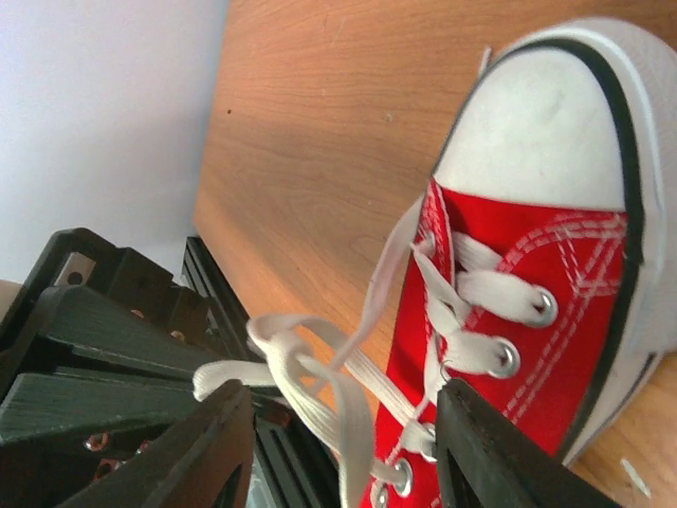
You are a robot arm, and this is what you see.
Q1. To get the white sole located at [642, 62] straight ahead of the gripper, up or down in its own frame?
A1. Up.

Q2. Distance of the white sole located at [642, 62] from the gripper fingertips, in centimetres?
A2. 10.0 cm.

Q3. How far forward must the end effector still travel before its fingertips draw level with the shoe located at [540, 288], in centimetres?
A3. 1.6 cm.

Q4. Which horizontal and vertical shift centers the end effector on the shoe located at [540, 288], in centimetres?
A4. Right 4.7 cm / up 2.1 cm.

